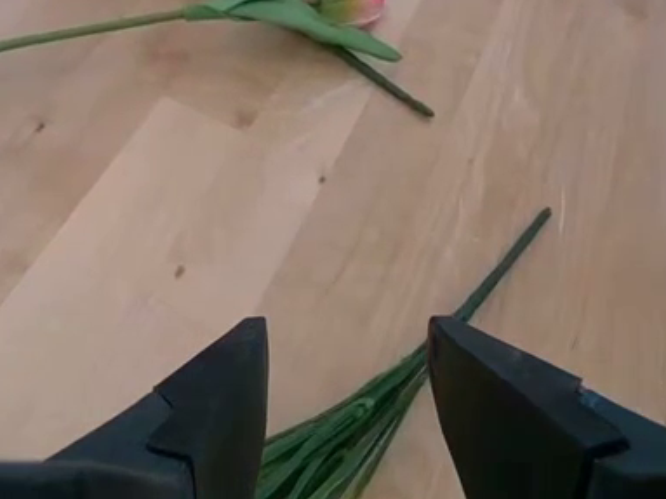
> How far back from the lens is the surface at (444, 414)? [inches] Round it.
4
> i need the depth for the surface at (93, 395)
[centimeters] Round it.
22
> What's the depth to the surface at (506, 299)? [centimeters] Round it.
28
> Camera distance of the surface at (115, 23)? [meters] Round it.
0.28
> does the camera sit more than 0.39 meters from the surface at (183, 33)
No
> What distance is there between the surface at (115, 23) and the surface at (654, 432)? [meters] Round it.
0.29
